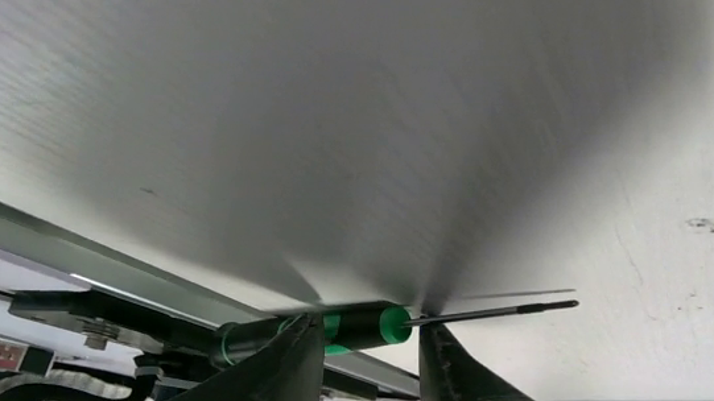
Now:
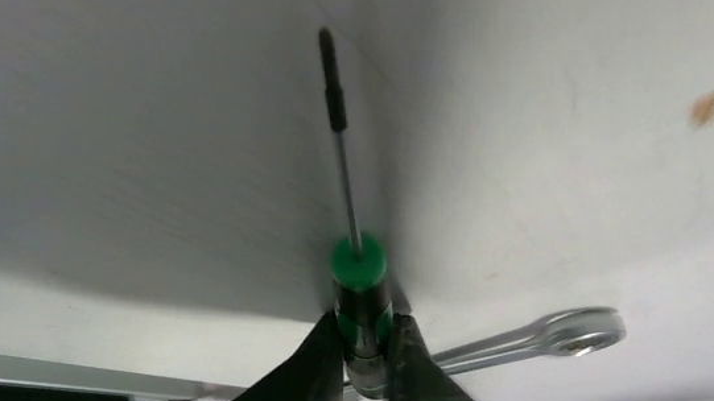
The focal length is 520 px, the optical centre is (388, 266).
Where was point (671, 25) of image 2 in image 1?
out of view
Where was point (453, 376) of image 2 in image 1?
on the gripper
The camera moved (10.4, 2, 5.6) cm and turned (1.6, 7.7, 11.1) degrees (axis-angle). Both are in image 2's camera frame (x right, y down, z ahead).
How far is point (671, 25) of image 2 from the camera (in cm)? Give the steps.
Same point in image 1: out of view, so can't triangulate
Depth ≈ 5.3 cm
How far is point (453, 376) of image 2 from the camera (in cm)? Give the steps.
Same point in image 1: it moves with the camera, so can't triangulate
Depth ≈ 9.6 cm
